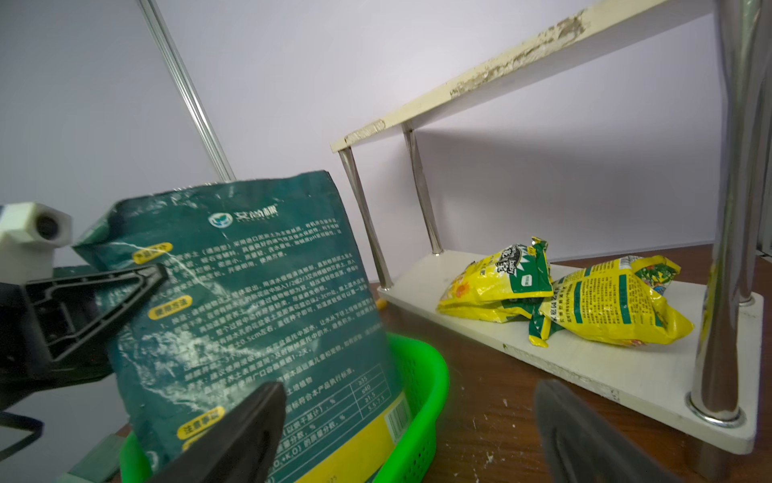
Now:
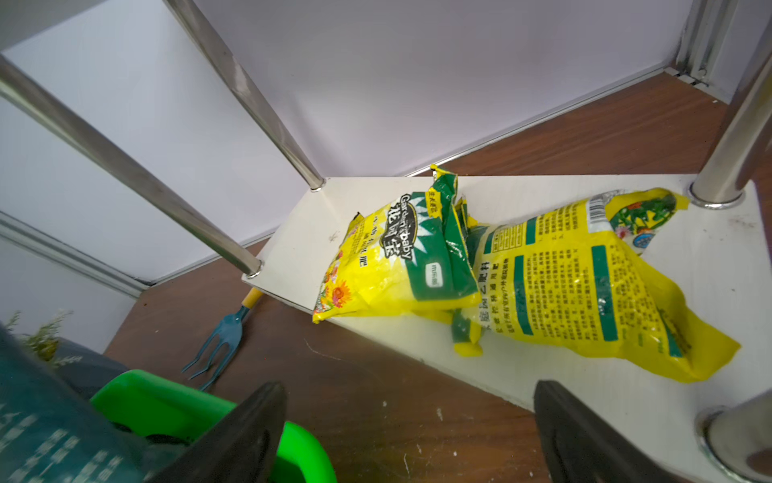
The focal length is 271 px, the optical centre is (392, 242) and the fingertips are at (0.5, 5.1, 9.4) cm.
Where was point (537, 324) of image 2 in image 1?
[585, 314]
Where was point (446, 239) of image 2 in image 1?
[537, 265]
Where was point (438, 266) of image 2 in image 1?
[530, 276]
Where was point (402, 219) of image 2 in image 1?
[511, 255]
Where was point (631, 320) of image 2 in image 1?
[636, 309]
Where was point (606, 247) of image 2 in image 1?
[627, 275]
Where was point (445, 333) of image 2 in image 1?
[523, 332]
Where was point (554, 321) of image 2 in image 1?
[595, 311]
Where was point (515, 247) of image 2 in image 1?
[577, 278]
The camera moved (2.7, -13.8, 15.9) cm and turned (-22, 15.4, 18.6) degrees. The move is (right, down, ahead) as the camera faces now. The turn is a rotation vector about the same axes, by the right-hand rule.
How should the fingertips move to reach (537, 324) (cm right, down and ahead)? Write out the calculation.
In image 1: (585, 314)
Lens distortion: small
With the camera's turn undone = (585, 314) rotated by (22, -15.4, -18.6) degrees = (488, 160)
Disparity in y = 160 - 324 = -164 px
Pixels from centre = 160 - 242 = -82 px
Depth = (focal length · move down - pixels from centre · move ahead) / disparity = (271 · (-13.8) - (-82) · 15.9) / (-164) = (-3739.8 - (-1303.8)) / (-164) = -2436 / (-164) = 14.9 cm
Right of the camera ≈ 7.9 cm
Down from the camera ≈ 4.2 cm
Offset = (right, down, depth) - fingertips = (7.9, 4.2, 14.9) - (0.5, 5.1, 9.4) = (7.4, -0.9, 5.5) cm
Would the fingertips close on that exact spot? no
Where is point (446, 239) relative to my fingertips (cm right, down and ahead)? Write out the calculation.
In image 1: (537, 265)
Lens distortion: small
With the camera's turn undone = (537, 265) rotated by (22, -15.4, -18.6) degrees = (443, 127)
Disparity in y = 127 - 239 = -112 px
Pixels from centre = 127 - 242 = -115 px
Depth = (focal length · move down - pixels from centre · move ahead) / disparity = (271 · (-13.8) - (-115) · 15.9) / (-112) = (-3739.8 - (-1828.5)) / (-112) = -1911.3 / (-112) = 17.1 cm
Right of the camera = (x - centre x) · depth / focal length = (446 - 392) · 17.1 / 271 = 3.4 cm
Down from the camera = (y - centre y) · depth / focal length = (239 - 242) · 17.1 / 271 = -0.2 cm
Offset = (right, down, depth) - fingertips = (3.4, -0.2, 17.1) - (0.5, 5.1, 9.4) = (2.9, -5.3, 7.7) cm
Would the fingertips close on that exact spot? no
